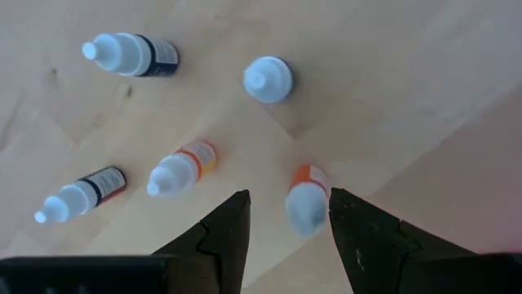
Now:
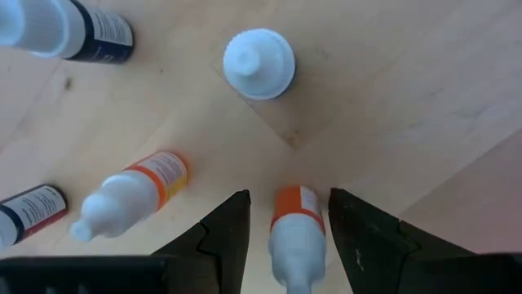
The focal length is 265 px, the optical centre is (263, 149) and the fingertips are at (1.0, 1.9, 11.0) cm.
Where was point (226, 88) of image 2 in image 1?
[245, 95]
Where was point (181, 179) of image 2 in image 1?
[212, 161]
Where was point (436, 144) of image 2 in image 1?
[405, 134]
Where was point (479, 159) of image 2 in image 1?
[438, 145]
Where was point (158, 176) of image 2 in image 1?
[198, 158]
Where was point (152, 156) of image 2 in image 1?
[192, 144]
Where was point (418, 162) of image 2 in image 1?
[391, 147]
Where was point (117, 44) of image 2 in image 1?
[169, 63]
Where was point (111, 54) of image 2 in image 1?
[164, 71]
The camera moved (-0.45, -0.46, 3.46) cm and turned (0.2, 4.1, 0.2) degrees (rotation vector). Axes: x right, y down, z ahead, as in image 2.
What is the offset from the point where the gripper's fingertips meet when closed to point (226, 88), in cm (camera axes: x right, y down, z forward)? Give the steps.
Same point in image 1: (245, 95)
Lens distortion: small
With the camera's turn undone = (245, 95) rotated by (-0.2, -4.1, -0.2) degrees = (226, 96)
Parallax in y = 96 - 88 = 8 px, too small to triangulate
Depth by eye ≈ 10.2 cm
Right of the camera = (x - centre x) * depth / focal length = (226 - 263) * 10.2 / 265 = -1.4 cm
Down from the camera = (y - centre y) * depth / focal length = (88 - 149) * 10.2 / 265 = -2.3 cm
Offset = (right, down, depth) - fingertips = (-1.4, -2.3, 10.2) - (1.0, 1.9, 11.0) = (-2.4, -4.2, -0.8) cm
Between the fingers? no
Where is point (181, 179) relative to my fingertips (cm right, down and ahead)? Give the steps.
Same point in image 1: (212, 161)
Lens distortion: small
With the camera's turn undone = (212, 161) rotated by (-0.2, -4.1, -0.2) degrees = (192, 162)
Parallax in y = 162 - 179 = -17 px
Pixels from centre = 162 - 149 = 13 px
Depth = (focal length * move down - pixels from centre * move ahead) / parallax = (265 * (-0.46) - 13 * 3.46) / (-17) = (-121.9 - 44.98) / (-17) = -166.88 / (-17) = 9.8 cm
Right of the camera = (x - centre x) * depth / focal length = (181 - 263) * 9.8 / 265 = -3.0 cm
Down from the camera = (y - centre y) * depth / focal length = (179 - 149) * 9.8 / 265 = 1.1 cm
Offset = (right, down, depth) - fingertips = (-3.0, 1.1, 9.8) - (1.0, 1.9, 11.0) = (-4.0, -0.8, -1.2) cm
Between the fingers? maybe
